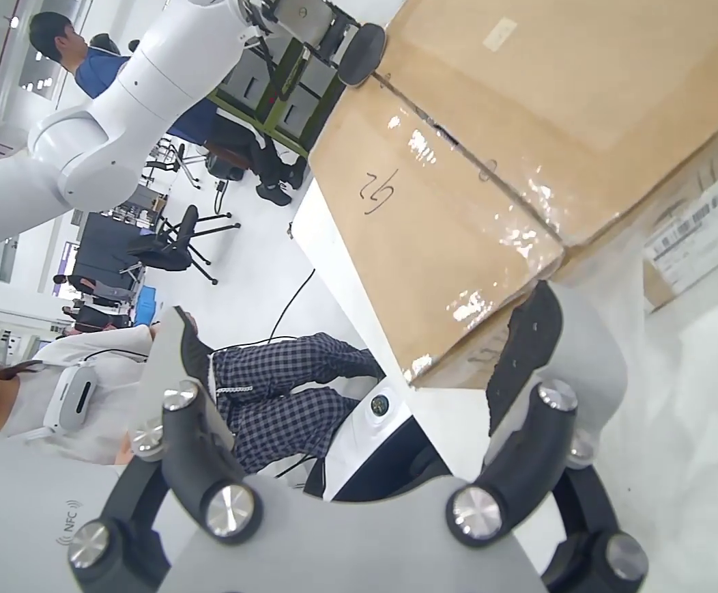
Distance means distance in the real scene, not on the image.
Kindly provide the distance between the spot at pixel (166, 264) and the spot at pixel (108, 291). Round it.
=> 2.0 m.
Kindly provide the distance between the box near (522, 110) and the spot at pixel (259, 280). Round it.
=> 2.3 m.
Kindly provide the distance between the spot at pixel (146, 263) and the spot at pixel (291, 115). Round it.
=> 1.9 m.
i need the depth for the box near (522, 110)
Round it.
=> 0.2 m.
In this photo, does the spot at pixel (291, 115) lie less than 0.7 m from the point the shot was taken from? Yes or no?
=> No.
